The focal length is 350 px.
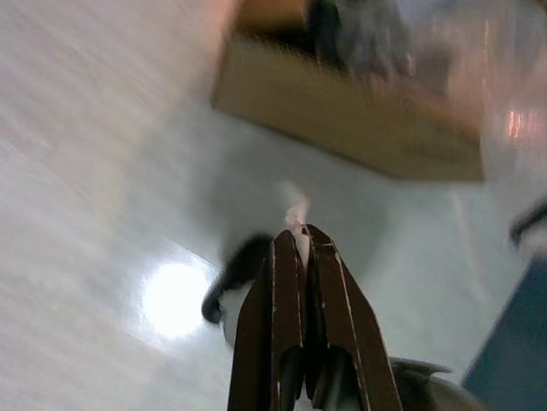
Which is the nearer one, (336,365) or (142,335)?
(336,365)

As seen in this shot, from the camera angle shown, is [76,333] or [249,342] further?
[76,333]

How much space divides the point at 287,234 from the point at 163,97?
0.547m

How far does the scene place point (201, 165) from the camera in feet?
1.976

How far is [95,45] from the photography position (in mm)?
544

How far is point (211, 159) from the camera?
1.985 feet

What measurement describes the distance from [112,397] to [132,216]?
32.1 centimetres

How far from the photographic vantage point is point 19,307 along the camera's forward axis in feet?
1.808

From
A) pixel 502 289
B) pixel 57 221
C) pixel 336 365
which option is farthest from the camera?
pixel 502 289

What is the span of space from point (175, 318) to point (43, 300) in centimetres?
21.3

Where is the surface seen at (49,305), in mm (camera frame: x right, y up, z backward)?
(-371, -166, -563)

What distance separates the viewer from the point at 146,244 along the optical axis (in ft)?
1.948

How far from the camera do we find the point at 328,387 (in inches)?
2.60

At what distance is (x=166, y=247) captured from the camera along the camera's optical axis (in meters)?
0.602

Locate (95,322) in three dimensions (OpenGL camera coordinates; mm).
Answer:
(-307, -201, -585)

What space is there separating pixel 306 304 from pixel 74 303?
618 mm

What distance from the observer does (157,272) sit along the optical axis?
603 mm
